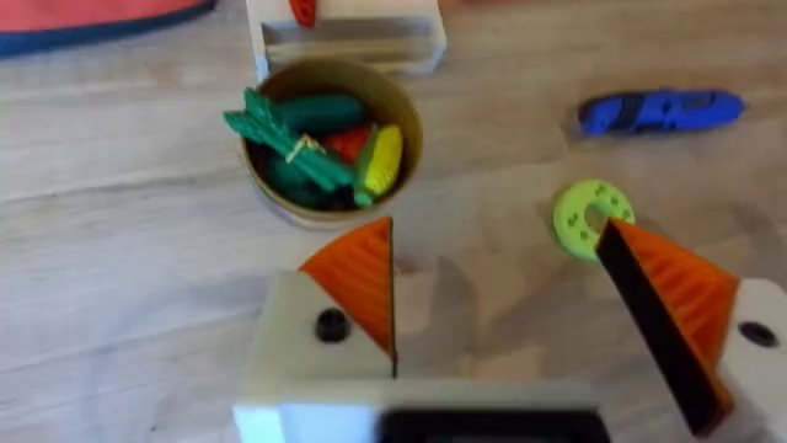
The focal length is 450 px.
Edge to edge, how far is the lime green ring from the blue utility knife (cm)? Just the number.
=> 5.3
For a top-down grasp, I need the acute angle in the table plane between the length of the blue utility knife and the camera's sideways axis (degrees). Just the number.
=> 7
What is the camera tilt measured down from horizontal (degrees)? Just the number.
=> 70
